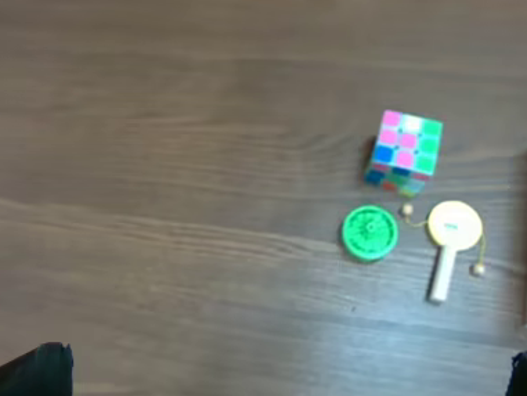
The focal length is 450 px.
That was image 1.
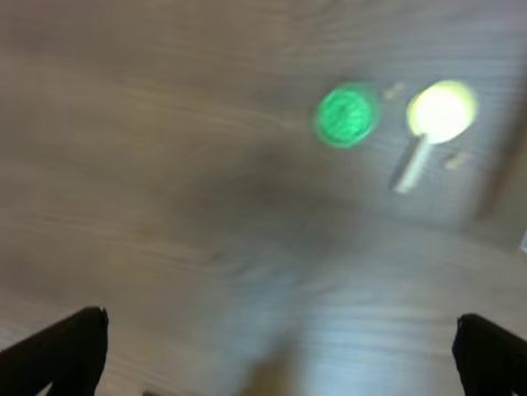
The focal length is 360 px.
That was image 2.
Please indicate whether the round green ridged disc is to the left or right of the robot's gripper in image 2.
Right.
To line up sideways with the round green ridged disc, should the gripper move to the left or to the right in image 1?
Right.
